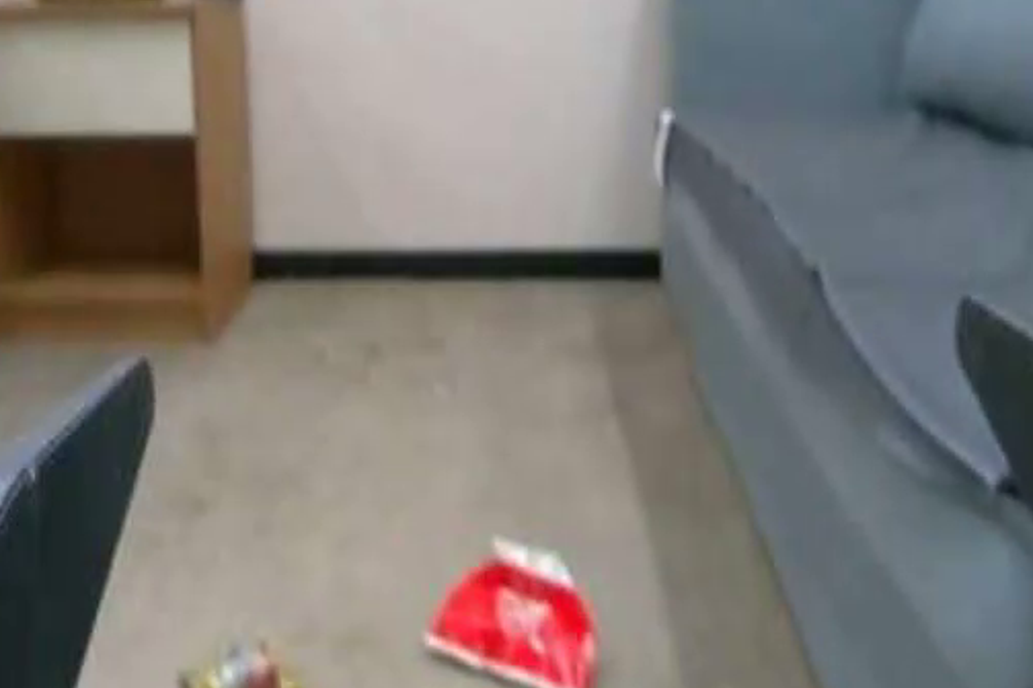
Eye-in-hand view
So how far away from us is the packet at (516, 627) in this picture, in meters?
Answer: 0.951
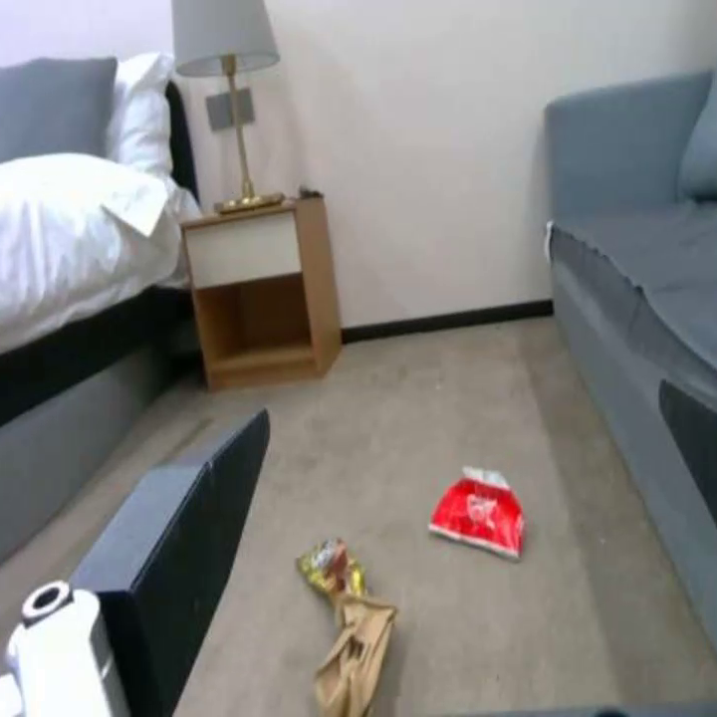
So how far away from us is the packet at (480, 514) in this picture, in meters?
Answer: 0.815
